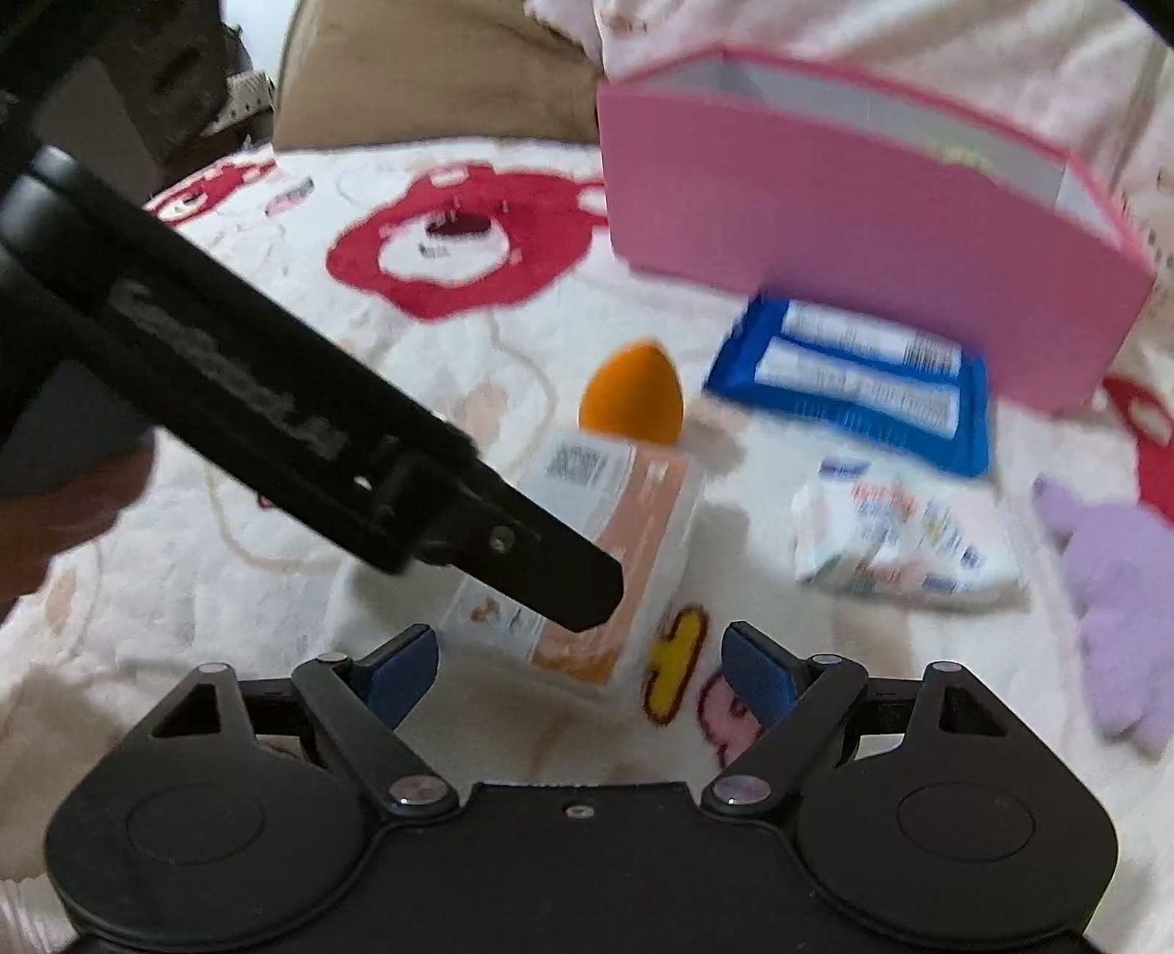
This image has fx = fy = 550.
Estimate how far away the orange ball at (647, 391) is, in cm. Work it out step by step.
Physical size ≈ 3.4 cm
Edges: (590, 381), (682, 398)
Size in the image = sqrt((682 - 590)^2 + (398 - 381)^2) = 94 px
Distance from the camera = focal length * physical size / size in the image = 550 * 3.4 / 94 = 19.9 cm
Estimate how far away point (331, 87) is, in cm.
51.6
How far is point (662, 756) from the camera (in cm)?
14.7
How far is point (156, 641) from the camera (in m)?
0.181
